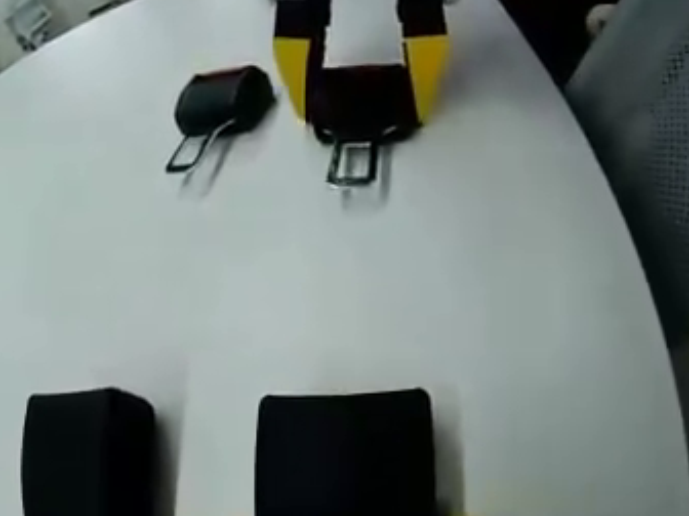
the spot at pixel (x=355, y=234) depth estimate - 7 in.
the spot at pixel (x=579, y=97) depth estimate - 9 in.
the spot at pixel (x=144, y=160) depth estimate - 10 in.
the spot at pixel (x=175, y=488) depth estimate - 5 in.
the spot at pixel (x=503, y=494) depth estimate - 5 in.
